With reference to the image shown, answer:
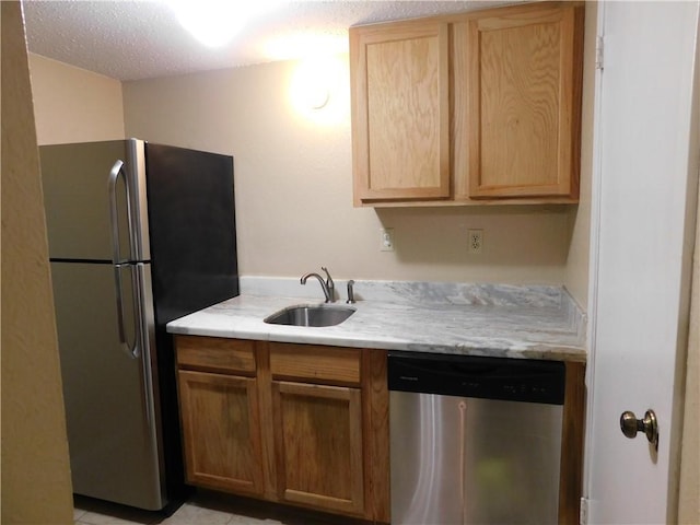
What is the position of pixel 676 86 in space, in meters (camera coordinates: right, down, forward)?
(0.58, -0.31, 0.78)

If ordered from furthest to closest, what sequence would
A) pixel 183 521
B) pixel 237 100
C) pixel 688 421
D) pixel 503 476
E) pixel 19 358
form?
pixel 237 100 → pixel 183 521 → pixel 503 476 → pixel 688 421 → pixel 19 358

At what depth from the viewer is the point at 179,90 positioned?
104 inches

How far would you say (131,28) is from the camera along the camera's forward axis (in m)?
1.99

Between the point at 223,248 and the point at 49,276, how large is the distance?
206 cm

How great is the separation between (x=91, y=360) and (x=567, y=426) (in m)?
2.01

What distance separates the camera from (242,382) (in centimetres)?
198

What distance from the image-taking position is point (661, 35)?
86 centimetres

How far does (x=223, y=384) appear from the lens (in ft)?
6.60

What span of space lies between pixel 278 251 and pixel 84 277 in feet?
3.26

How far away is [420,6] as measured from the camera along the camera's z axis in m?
1.84

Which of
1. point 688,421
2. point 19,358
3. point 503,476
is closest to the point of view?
point 19,358

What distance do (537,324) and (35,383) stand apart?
1814 mm

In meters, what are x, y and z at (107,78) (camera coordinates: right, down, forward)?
(-1.47, -1.12, 2.67)

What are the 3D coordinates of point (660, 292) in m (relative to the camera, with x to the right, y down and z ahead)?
(0.59, 0.06, 0.85)

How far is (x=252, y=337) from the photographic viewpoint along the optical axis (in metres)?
1.91

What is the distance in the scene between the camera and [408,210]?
2336 mm

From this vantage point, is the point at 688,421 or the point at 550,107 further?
the point at 550,107

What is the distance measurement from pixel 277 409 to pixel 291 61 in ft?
5.99

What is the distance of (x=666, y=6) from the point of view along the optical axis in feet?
2.72

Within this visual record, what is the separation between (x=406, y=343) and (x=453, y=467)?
51cm

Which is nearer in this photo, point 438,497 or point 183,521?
point 438,497

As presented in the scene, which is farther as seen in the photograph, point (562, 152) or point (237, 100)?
point (237, 100)
